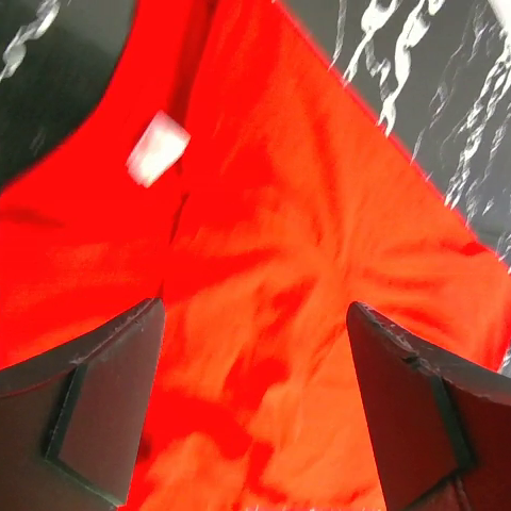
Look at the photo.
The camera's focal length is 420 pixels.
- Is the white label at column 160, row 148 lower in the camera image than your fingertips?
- No
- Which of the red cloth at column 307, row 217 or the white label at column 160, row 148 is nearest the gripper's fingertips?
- The white label
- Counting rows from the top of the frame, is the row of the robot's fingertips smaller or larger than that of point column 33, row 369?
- Smaller
